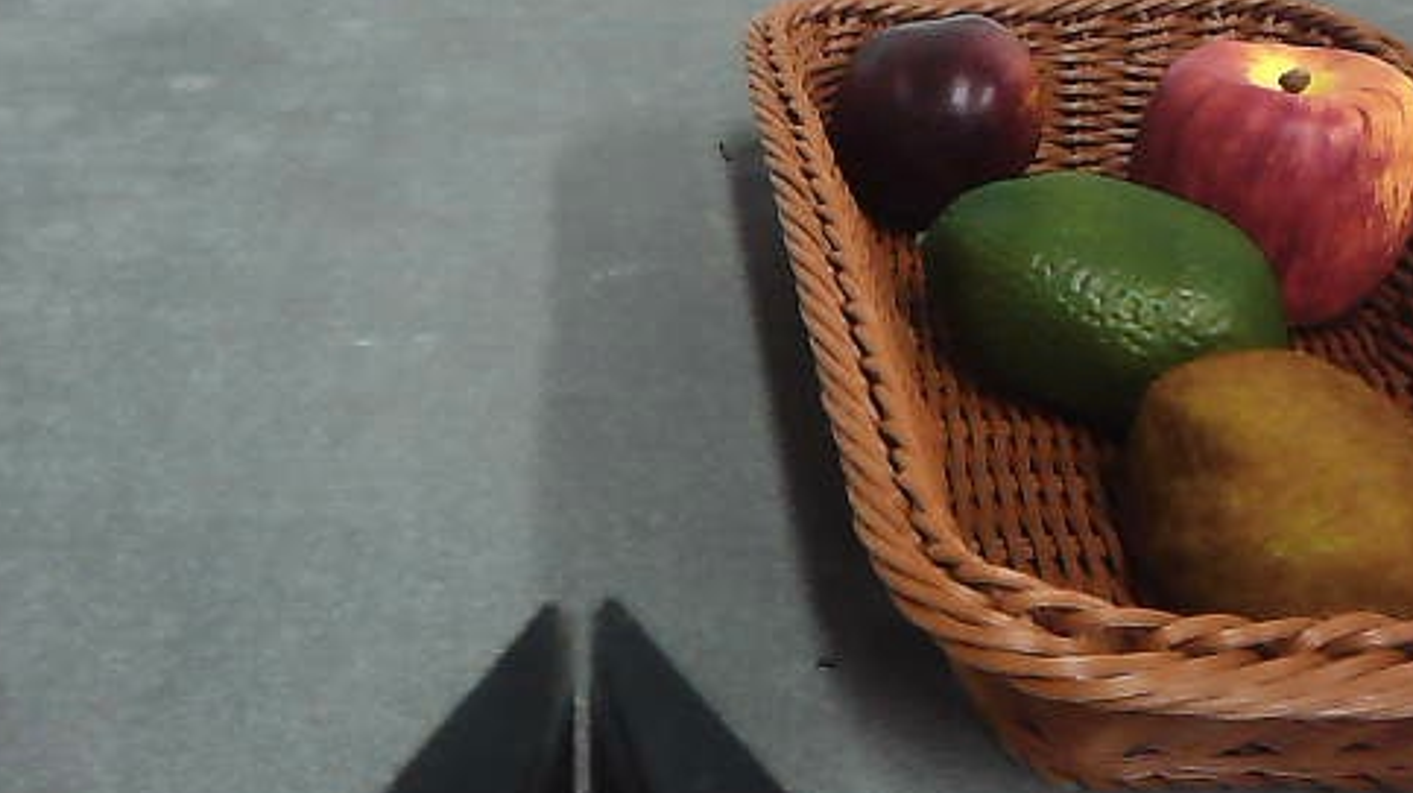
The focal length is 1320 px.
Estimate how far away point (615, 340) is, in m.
0.374
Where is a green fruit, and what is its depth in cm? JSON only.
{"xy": [1098, 294], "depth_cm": 30.0}
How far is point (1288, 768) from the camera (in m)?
0.230
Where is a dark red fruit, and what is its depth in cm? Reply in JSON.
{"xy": [937, 118], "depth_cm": 37.4}
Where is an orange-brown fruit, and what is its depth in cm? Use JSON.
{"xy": [1303, 490], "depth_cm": 23.8}
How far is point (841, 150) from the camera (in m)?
0.397
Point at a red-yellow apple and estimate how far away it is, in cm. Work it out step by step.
Pixel: (1282, 162)
Opposite edges: (1190, 53), (1402, 246)
Span in the image = √((1402 - 1190)² + (246 - 53)²) = 287 px
Actual span ≈ 7.1 cm
Distance from the camera = focal length × actual span / span in the image = 1320 × 7.1 / 287 = 32.7 cm
